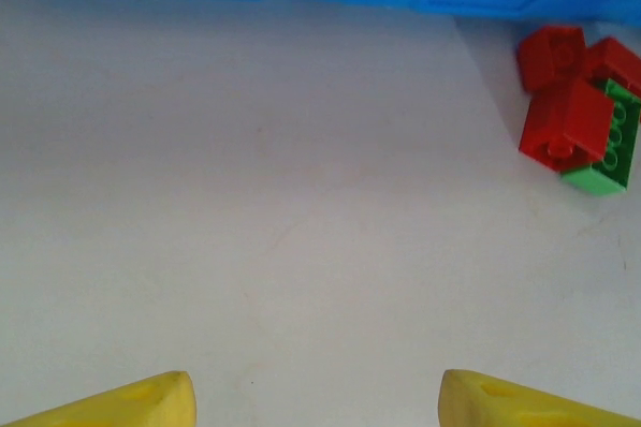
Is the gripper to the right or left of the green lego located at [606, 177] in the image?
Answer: left
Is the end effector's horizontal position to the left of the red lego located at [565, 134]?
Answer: Yes
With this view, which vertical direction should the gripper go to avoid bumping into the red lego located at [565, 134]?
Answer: down
